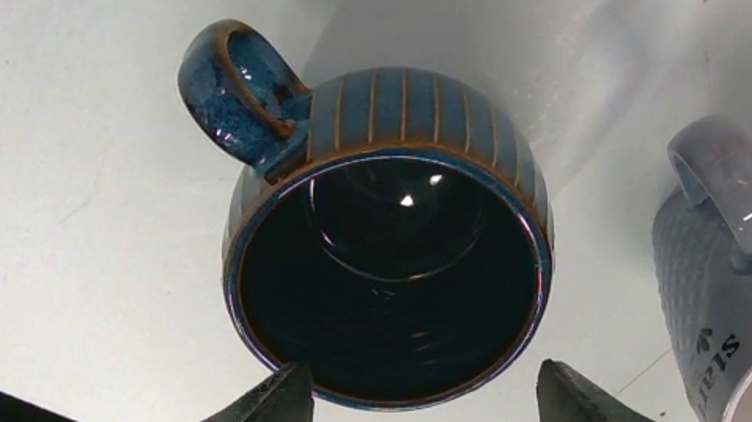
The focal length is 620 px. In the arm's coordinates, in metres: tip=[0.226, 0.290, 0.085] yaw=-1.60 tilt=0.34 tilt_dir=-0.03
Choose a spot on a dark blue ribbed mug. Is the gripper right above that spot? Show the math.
Dark blue ribbed mug: at (392, 238)
Where the gripper would land: (418, 251)
Error right in the image ≈ -0.008 m
Error up in the image ≈ 0.004 m
Image right, in the arm's axes = (cos(yaw), sin(yaw)) = (cos(-1.60), sin(-1.60)) = (-0.029, -1.000)
Image up, in the arm's axes = (-sin(yaw), cos(yaw)) = (1.000, -0.029)
Move = error right * image right + error up * image up = -0.008 * (-0.029, -1.000) + 0.004 * (1.000, -0.029) = (0.004, 0.008) m
New position = tip + move = (0.226, 0.290) + (0.004, 0.008) = (0.230, 0.298) m
Length of the move = sqrt(0.004^2 + 0.008^2) = 0.009 m
Lined up (within 0.02 m)? 0.009 < 0.02, so yes
